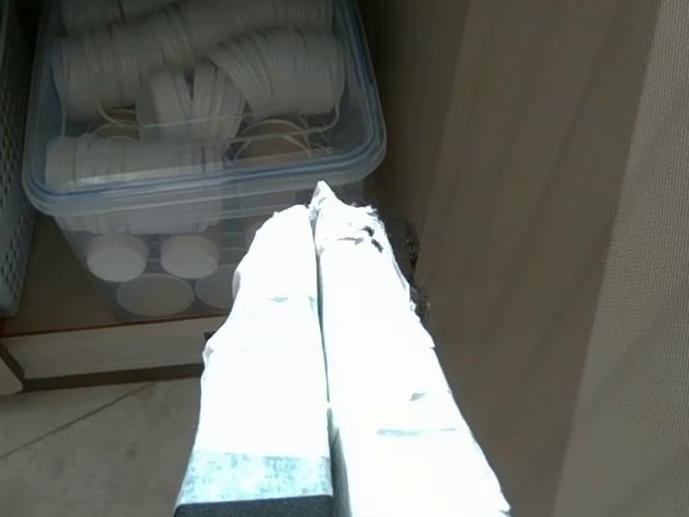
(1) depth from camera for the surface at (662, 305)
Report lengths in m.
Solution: ~0.291 m
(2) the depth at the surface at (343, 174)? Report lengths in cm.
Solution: ~56.5 cm
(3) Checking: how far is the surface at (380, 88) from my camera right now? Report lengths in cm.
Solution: ~68.6 cm
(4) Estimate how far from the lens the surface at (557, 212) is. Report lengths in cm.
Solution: ~35.9 cm
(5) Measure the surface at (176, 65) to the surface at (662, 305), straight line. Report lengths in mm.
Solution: ~504 mm
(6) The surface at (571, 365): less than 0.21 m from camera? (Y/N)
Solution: N
